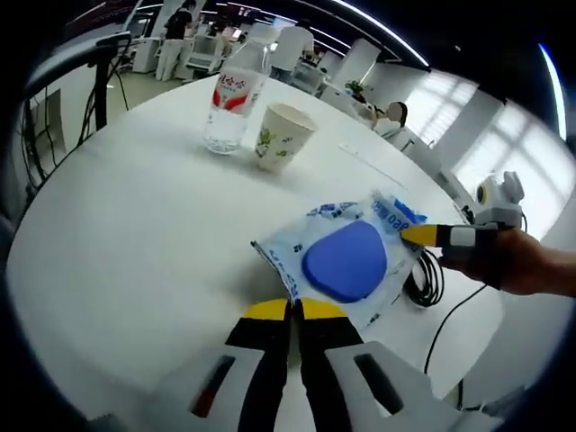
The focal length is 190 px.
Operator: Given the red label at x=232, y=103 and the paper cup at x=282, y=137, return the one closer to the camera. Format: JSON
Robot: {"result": "red label"}
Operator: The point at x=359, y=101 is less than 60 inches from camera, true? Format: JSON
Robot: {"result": false}
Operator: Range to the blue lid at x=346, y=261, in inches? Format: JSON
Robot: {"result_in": 6.7}
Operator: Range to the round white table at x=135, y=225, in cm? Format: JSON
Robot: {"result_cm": 12.7}
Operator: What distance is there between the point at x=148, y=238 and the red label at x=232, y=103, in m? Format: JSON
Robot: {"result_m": 0.166}
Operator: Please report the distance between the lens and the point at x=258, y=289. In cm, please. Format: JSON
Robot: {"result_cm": 15.0}
